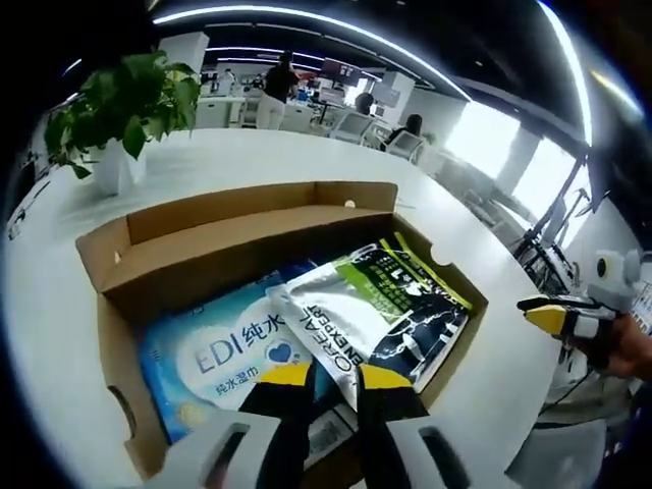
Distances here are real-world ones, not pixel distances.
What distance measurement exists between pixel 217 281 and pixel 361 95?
242.0cm

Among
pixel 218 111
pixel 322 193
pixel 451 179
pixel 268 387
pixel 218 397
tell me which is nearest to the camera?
pixel 268 387

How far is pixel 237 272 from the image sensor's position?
153 mm

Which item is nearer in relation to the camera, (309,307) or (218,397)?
(218,397)

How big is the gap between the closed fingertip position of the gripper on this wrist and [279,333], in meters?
0.043

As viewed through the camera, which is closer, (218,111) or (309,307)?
(309,307)

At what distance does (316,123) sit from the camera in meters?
2.630

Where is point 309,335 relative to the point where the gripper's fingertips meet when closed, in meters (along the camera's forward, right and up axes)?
(0.013, -0.015, 0.003)

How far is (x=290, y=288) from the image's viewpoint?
16.1cm

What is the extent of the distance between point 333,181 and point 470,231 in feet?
1.644

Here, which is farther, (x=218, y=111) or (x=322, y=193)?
(x=218, y=111)

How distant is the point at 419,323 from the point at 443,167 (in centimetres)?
465.1

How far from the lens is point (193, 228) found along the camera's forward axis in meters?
0.216

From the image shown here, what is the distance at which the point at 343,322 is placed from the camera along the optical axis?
0.148 meters

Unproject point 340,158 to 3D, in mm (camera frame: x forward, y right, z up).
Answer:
(661, 17, 358)

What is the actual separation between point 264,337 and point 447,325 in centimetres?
15.0

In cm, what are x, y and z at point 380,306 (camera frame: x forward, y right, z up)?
(16.3, 3.5, -3.2)

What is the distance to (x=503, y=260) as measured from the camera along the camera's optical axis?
0.535m

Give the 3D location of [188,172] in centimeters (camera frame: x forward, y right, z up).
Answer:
(35.5, -32.0, 20.1)

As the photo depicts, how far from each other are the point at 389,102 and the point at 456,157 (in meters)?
2.061

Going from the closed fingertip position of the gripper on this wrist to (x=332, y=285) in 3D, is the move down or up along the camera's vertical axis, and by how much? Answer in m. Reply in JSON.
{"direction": "up", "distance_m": 0.034}

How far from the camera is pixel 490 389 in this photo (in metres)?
0.200

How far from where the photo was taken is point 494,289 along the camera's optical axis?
381 mm

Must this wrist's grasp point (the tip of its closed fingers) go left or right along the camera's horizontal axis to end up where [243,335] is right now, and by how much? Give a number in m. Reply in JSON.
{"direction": "left", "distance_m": 0.063}

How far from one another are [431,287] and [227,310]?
18.2 cm

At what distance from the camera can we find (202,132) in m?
0.586

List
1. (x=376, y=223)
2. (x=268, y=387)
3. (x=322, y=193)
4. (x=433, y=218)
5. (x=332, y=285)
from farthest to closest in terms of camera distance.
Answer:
1. (x=433, y=218)
2. (x=322, y=193)
3. (x=376, y=223)
4. (x=332, y=285)
5. (x=268, y=387)
